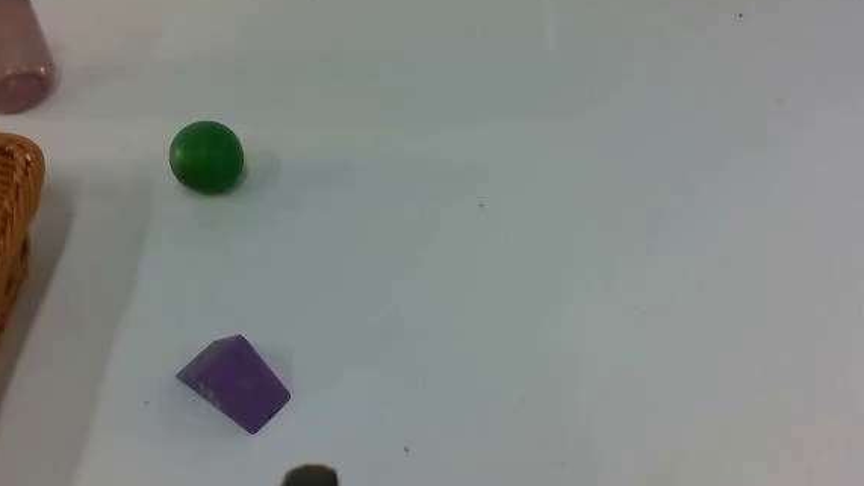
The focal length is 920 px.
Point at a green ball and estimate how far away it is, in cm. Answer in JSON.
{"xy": [206, 158], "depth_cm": 55.8}
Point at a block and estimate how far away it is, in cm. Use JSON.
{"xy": [230, 376], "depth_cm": 45.9}
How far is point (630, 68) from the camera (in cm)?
62.5
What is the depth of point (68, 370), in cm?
49.1
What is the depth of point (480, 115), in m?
0.605
